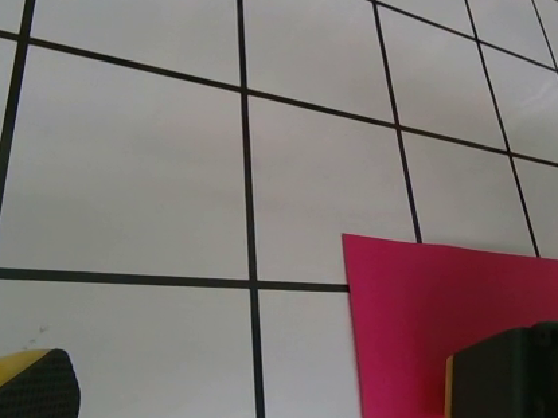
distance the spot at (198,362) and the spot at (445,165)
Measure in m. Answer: 0.193
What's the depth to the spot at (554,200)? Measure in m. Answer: 0.361
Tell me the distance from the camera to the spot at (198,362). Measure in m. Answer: 0.210
